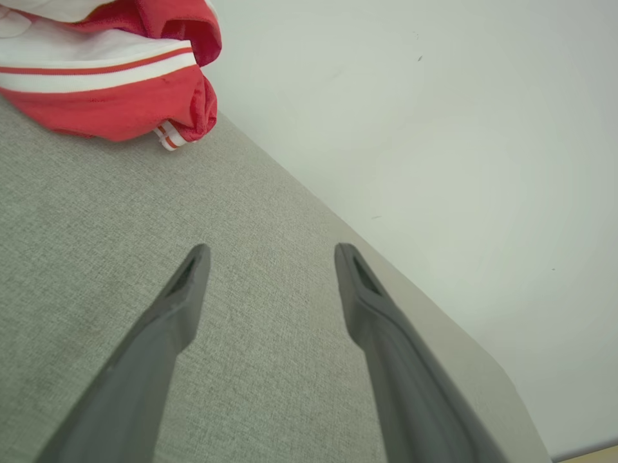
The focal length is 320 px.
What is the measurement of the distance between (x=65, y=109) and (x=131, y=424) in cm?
19.3

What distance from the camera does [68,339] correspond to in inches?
4.87

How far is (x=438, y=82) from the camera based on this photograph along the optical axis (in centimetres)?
54.8

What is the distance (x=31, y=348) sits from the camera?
112 millimetres

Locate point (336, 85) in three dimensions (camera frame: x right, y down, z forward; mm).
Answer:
(43, -246, 543)

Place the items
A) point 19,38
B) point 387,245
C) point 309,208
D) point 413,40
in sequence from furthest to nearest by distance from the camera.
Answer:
point 387,245
point 413,40
point 309,208
point 19,38

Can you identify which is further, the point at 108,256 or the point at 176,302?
the point at 108,256

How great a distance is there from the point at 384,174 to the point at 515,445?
45.6 cm

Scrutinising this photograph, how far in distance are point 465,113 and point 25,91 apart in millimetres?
606

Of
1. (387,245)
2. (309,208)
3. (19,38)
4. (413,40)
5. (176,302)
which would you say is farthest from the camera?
(387,245)

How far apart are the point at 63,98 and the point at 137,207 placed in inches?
2.95

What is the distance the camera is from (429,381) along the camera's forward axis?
6.5 centimetres

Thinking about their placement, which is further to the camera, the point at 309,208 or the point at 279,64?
the point at 279,64

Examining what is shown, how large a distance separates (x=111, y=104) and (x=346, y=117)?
0.45 meters

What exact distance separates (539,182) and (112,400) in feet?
2.49

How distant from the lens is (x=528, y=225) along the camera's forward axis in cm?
68.2

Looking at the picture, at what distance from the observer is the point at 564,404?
969 millimetres

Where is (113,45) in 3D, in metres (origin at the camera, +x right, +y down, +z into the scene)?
(-0.126, -0.122, 0.189)

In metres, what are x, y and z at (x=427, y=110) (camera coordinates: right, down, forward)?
(0.200, -0.207, 0.569)

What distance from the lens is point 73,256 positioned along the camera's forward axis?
14.4cm

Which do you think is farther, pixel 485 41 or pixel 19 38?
pixel 485 41

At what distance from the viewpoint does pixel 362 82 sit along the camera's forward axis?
1.782 feet

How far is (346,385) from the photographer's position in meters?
0.24
